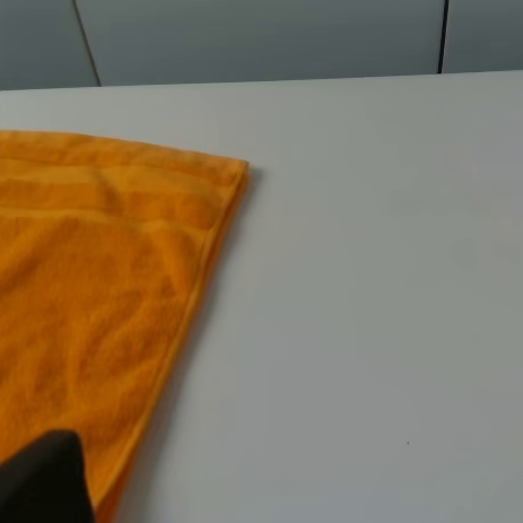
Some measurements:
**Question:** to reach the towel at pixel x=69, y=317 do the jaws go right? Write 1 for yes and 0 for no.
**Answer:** 0

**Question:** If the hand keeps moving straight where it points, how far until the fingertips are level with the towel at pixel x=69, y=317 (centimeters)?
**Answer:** The towel at pixel x=69, y=317 is 31.2 cm ahead.

